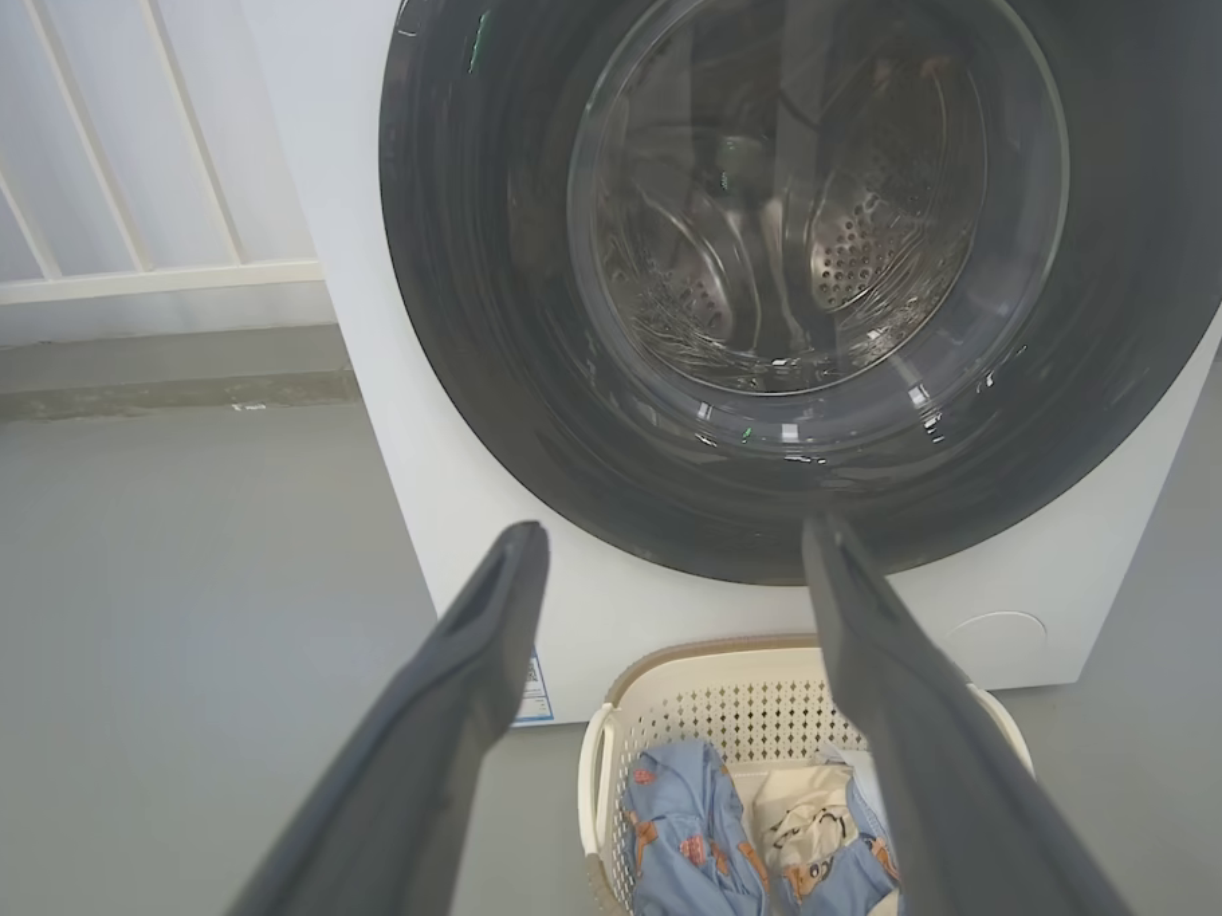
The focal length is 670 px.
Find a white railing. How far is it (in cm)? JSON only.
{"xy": [142, 270], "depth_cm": 105.2}
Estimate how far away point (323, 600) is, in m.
0.777
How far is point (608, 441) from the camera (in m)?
0.426
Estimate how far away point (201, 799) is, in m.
0.562
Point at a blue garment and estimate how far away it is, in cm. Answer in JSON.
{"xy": [698, 864], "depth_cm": 44.3}
